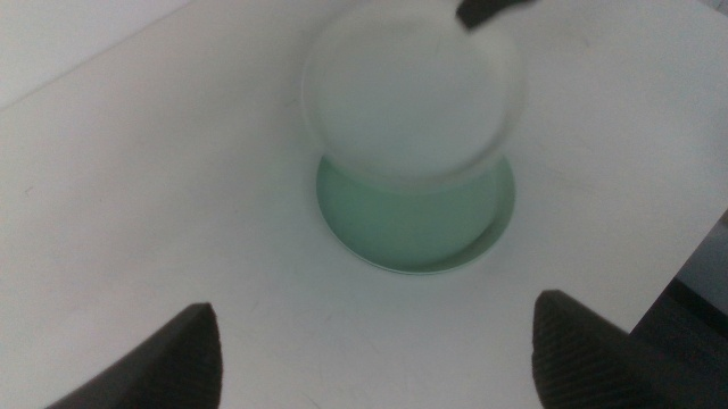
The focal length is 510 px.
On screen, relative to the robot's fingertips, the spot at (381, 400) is lower.
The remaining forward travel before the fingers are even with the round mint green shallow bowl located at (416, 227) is 33.3 cm.
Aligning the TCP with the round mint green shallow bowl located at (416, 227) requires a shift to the right.
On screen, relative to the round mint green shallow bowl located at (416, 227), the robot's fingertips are lower.
